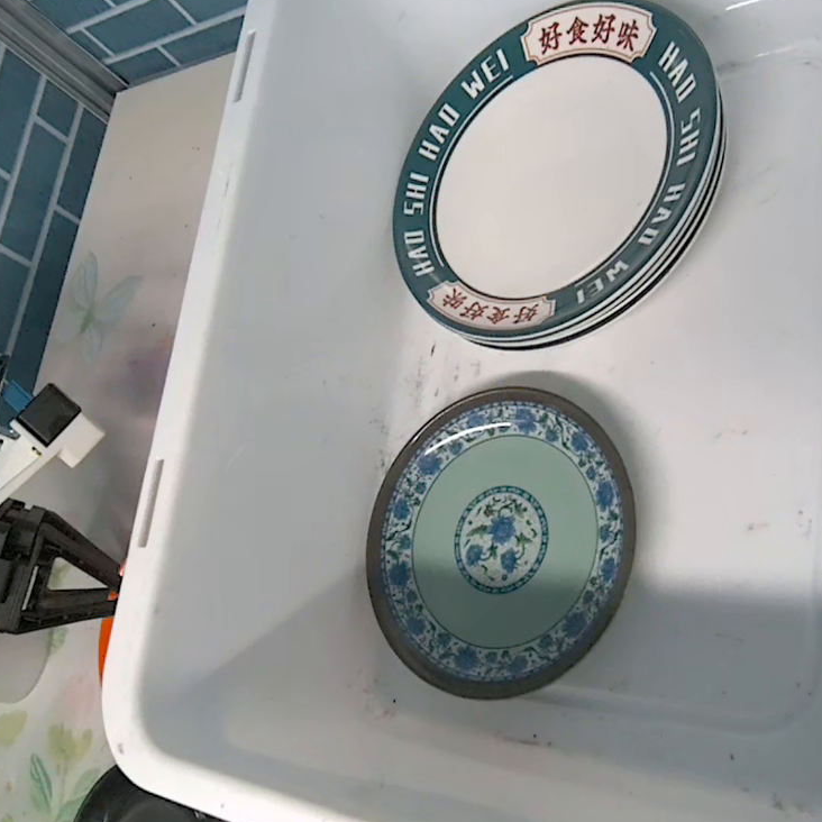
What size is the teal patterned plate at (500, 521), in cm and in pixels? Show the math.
True span ≈ 15.0 cm
Opposite edges: (500, 387), (500, 696)
Span in pixels = 696 − 387 = 309 px
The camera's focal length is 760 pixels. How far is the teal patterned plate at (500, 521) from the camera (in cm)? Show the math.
Distance from the camera = focal length × true span ÷ span in pixels = 760 × 15.0 ÷ 309 = 36.9 cm
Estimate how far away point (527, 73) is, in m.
0.430
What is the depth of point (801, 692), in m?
0.314
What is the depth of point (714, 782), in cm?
32.3
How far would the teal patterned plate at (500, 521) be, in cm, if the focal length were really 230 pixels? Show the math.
Distance from the camera = focal length × true span ÷ span in pixels = 230 × 15.0 ÷ 309 = 11.2 cm
